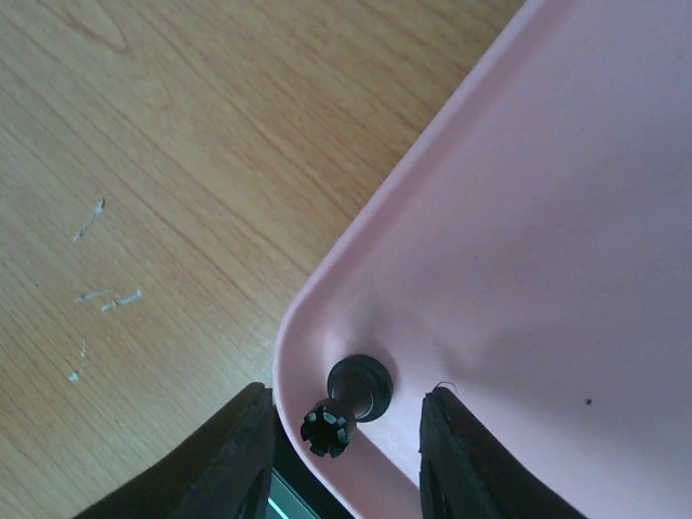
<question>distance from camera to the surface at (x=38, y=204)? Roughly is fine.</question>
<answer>Its depth is about 15 centimeters.</answer>
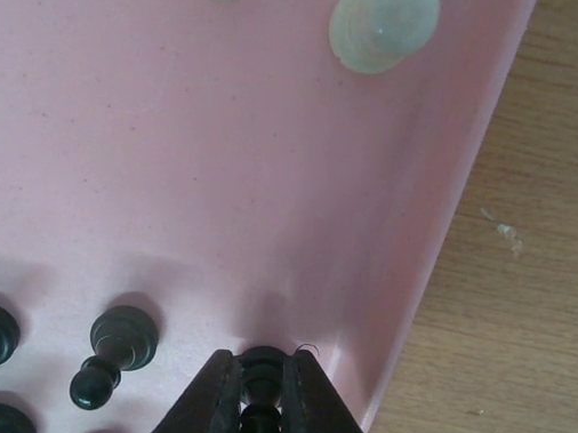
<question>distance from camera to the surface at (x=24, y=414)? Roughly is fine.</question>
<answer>Its depth is about 11 centimeters.</answer>
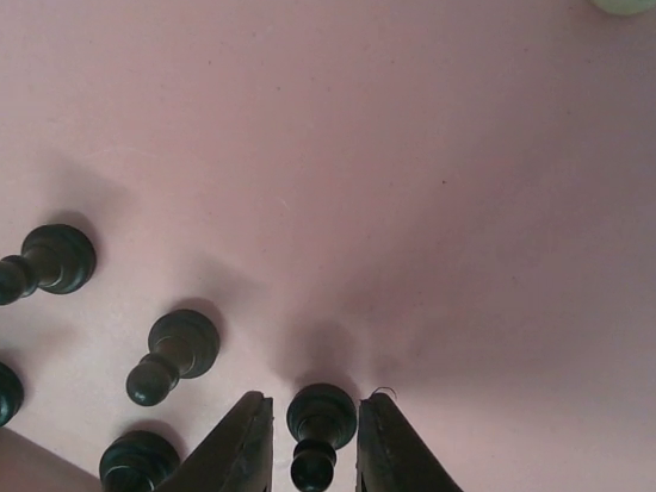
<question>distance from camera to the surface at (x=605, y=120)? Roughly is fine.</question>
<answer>Its depth is about 9 centimeters.</answer>
